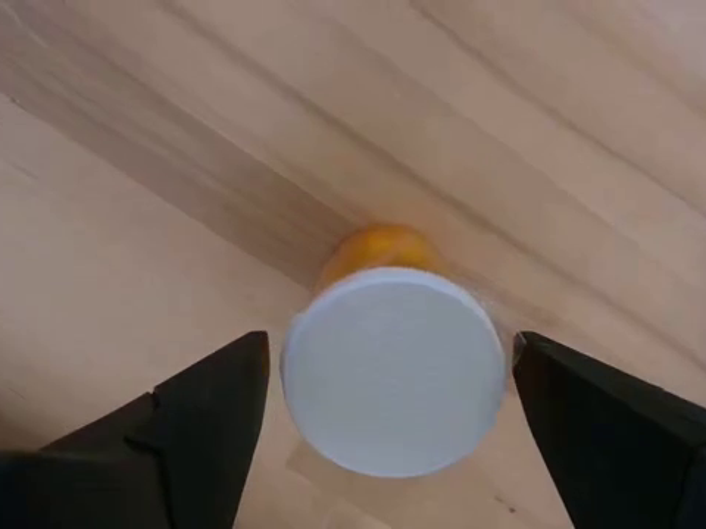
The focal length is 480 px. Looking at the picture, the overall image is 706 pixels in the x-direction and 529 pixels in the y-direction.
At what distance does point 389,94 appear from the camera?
147 mm

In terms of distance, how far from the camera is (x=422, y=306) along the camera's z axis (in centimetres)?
9.3

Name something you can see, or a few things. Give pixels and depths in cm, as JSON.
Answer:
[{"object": "small orange bottle", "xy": [389, 357], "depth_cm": 9.6}]

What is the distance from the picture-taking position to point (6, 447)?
18.7 centimetres

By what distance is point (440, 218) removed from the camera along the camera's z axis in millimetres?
156

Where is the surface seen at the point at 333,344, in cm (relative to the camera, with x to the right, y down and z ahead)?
(-0.4, 1.6, 9.6)

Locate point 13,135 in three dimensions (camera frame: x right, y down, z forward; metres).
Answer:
(-0.110, -0.042, 0.154)

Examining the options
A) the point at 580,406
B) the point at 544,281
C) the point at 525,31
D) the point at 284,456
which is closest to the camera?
the point at 580,406

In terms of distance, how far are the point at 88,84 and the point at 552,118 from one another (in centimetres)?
14.4

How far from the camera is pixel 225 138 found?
15.2cm

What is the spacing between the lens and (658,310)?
0.162m

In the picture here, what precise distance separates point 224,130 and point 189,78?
0.018 meters

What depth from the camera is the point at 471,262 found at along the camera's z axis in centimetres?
16.0

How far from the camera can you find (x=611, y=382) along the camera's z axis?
7.8 centimetres

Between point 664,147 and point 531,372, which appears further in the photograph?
point 664,147

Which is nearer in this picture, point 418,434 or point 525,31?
point 418,434

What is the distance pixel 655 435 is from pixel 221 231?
0.435 feet

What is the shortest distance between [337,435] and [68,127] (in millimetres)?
130
